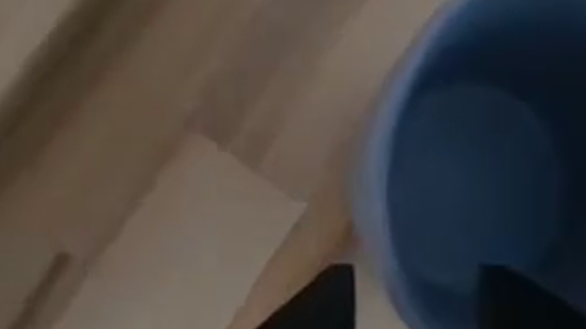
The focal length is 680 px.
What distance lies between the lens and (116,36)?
0.678 feet

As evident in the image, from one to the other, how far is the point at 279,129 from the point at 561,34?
8.7 centimetres

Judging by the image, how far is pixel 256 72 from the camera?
0.688ft

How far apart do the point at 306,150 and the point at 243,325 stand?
56 millimetres

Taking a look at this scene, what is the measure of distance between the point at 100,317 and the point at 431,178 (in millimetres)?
106

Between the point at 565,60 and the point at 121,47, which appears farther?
the point at 121,47

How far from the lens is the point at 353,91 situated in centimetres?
21.2

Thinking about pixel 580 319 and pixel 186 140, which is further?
pixel 186 140

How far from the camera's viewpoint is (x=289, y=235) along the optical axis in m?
0.209

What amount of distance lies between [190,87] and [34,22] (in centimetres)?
5.5

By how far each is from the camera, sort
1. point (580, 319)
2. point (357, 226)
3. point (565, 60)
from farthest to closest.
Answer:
point (357, 226)
point (565, 60)
point (580, 319)

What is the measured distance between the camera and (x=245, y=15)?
210 mm

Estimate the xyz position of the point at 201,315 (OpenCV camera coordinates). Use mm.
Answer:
(-27, 45, 207)

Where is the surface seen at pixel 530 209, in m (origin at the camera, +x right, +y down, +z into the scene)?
(0.074, 0.014, 0.207)

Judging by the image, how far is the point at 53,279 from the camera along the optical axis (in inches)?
8.03

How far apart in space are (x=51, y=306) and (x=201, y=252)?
1.78 inches

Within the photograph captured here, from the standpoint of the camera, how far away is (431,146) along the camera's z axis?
0.674 feet

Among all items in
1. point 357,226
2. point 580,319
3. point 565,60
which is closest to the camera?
point 580,319

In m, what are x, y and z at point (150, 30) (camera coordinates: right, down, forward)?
(-0.041, -0.039, 0.208)

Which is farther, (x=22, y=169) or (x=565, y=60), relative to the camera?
(x=22, y=169)

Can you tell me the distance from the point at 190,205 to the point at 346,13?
7.6 centimetres

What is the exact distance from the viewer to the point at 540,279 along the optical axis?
7.87 inches

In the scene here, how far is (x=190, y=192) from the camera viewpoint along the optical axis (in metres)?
0.207
